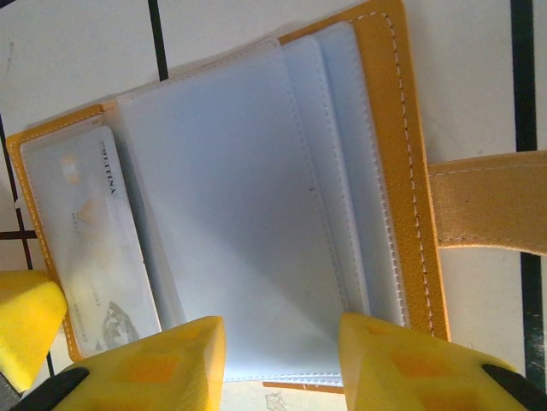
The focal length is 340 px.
The spot at column 272, row 83 sits 0.090 meters from the camera.
Comparing how far the spot at column 400, row 230 and the spot at column 69, row 328 are from the camera, the farther is the spot at column 69, row 328.
Comparing the spot at column 123, row 59 with the spot at column 521, row 130, the nearer to the camera is the spot at column 521, row 130.
The 3D distance between the spot at column 272, row 83 and the spot at column 47, row 364 comes to 0.178 meters.
From the spot at column 521, row 130 to the spot at column 123, row 59 it is 0.123 meters.
The camera's distance to the spot at column 191, row 265 comes out to 0.110 meters.
